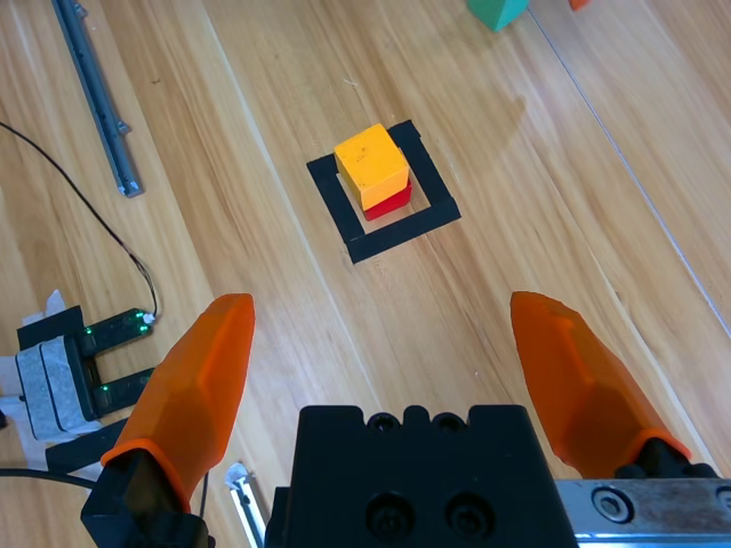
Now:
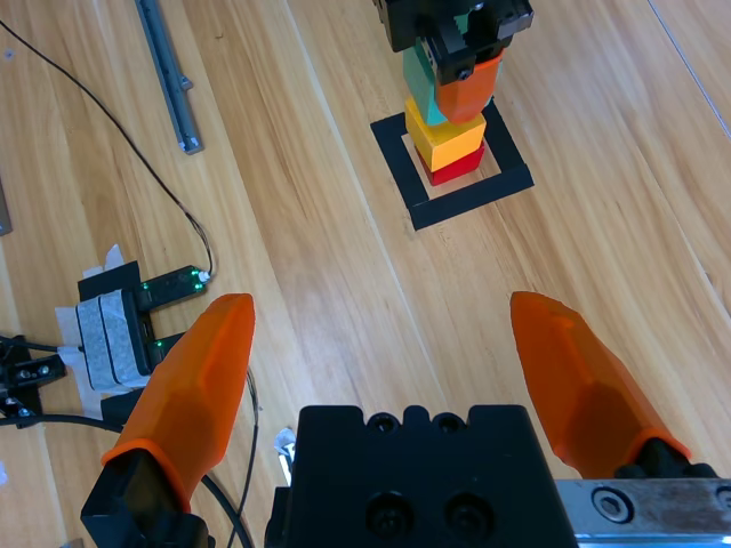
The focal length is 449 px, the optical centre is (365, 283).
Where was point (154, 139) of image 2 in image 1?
[93, 183]
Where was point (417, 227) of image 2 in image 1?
[355, 261]
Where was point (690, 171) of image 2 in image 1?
[597, 200]
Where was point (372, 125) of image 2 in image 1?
[308, 164]
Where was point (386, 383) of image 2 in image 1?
hidden
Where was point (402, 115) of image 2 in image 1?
[336, 155]
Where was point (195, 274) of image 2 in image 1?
[140, 316]
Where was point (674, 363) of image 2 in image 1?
hidden
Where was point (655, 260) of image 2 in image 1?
[571, 282]
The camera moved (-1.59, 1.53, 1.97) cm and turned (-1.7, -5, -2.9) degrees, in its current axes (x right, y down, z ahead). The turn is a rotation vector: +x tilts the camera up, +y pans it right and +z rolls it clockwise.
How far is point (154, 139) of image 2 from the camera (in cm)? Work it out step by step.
Same point in image 1: (93, 183)
Lens distortion: small
Corrected for the turn = (93, 183) rotated by (1.7, 5, 2.9) degrees = (148, 162)
Parallax in y = 162 − 139 = 23 px
Pixels from centre = 162 − 283 = -121 px
Depth = (focal length × move down − pixels from centre × move ahead) / parallax = (449 × 1.53 − (-121) × 1.97) / 23 = (686.97 − (-238.37)) / 23 = 925.34 / 23 = 40.2 cm
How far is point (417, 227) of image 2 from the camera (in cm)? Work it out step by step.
Same point in image 1: (355, 261)
Lens distortion: small
Corrected for the turn = (355, 261) rotated by (1.7, 5, 2.9) degrees = (396, 248)
Parallax in x = 396 − 417 = -21 px
Pixels from centre = 396 − 365 = 31 px
Depth = (focal length × move right − pixels from centre × move ahead) / parallax = (449 × (-1.59) − 31 × 1.97) / (-21) = (-713.91 − 61.07) / (-21) = -774.98 / (-21) = 36.9 cm
